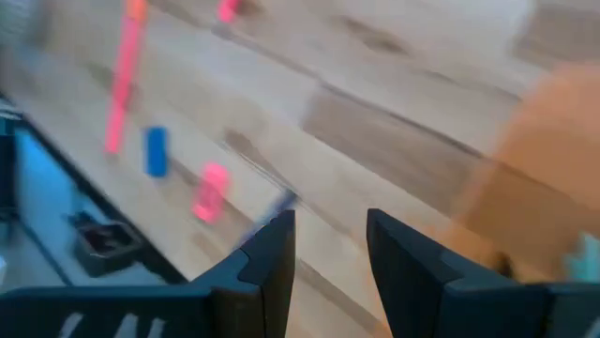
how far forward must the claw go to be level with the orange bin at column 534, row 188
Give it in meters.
0.063 m ahead.
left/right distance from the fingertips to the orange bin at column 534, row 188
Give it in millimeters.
Estimate: 120 mm to the right.
